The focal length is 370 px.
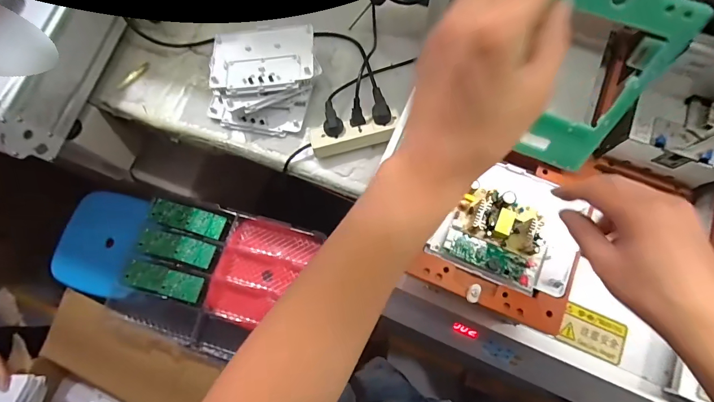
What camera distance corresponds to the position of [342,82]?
2.406ft

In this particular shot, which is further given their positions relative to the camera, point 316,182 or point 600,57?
point 316,182

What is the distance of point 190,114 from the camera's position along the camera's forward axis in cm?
72.5

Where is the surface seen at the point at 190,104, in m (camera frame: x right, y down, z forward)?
(-0.330, -0.190, 0.731)

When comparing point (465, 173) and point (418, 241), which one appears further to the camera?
point (418, 241)

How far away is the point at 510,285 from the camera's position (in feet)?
1.369

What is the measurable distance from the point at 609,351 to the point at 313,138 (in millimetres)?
534

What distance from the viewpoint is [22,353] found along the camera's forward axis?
3.441 feet

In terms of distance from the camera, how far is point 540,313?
16.16 inches

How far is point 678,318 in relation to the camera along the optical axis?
0.248m

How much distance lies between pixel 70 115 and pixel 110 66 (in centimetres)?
12.6

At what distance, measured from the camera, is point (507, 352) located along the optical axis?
1.561 ft

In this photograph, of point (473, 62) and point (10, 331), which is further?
point (10, 331)

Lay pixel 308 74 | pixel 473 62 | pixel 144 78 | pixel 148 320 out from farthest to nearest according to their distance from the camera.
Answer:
pixel 148 320, pixel 144 78, pixel 308 74, pixel 473 62

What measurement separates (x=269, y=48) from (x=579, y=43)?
51.1cm

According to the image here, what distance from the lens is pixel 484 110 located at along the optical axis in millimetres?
203

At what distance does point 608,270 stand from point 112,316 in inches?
41.35

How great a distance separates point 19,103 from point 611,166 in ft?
2.992

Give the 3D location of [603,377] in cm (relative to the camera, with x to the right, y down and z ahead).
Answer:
(29.8, 21.3, 44.7)

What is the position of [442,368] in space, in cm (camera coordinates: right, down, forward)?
(29.4, 57.8, 127.3)

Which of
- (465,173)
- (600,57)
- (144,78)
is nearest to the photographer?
(465,173)

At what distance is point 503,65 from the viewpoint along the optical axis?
19.5 centimetres

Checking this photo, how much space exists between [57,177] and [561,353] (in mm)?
1715
